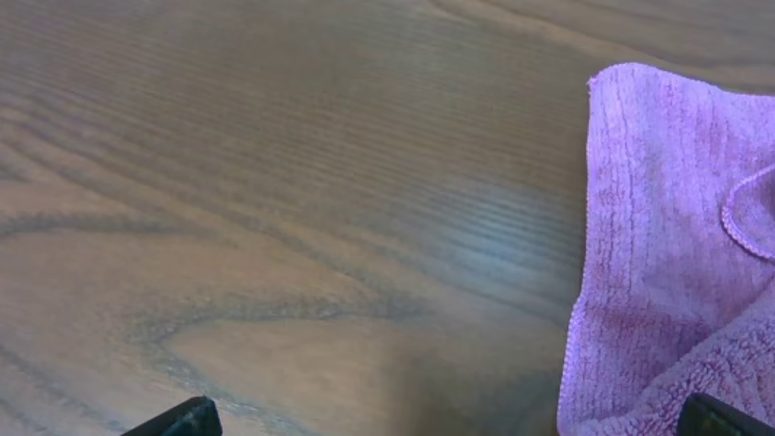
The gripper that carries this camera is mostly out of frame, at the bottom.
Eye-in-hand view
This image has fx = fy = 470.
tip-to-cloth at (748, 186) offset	right: 14.2 cm, up: 1.2 cm, forward: 14.2 cm
